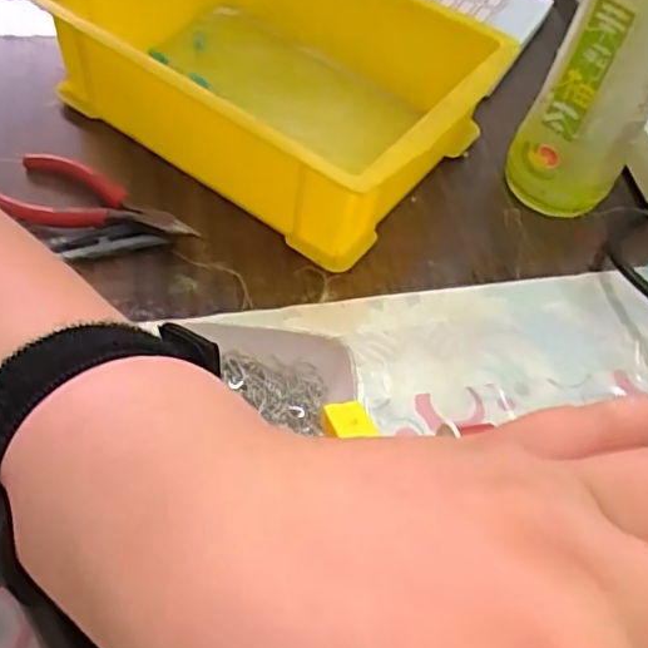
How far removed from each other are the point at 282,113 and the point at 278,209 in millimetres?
112

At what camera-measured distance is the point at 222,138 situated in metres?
0.39

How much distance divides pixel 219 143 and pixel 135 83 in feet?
0.20

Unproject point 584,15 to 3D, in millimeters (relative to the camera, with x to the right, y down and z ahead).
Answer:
(135, -160, 373)

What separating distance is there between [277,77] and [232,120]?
6.27 inches

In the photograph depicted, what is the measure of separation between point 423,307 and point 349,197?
89 millimetres

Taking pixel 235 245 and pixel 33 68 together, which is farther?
pixel 33 68

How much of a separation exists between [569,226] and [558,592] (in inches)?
14.70

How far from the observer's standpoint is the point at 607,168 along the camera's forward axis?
0.43m

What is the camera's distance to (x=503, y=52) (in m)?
0.44

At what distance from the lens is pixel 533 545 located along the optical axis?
0.413 feet

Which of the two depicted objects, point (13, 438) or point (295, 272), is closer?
point (13, 438)

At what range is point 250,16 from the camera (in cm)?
54.0

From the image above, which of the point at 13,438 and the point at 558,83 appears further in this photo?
the point at 558,83

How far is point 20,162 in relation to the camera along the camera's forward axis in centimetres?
42.4

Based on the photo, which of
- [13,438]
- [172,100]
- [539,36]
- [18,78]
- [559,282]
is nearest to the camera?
[13,438]

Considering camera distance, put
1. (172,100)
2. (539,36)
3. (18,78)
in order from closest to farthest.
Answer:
(172,100) < (18,78) < (539,36)

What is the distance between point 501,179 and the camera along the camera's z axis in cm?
47.8

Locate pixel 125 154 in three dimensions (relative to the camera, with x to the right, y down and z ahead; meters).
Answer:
(-0.127, -0.108, 0.454)

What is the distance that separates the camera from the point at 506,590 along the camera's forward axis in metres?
0.12

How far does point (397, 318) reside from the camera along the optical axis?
40.3cm

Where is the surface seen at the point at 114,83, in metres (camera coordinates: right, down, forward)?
(-0.122, -0.140, 0.411)

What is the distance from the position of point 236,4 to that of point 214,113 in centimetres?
21.1
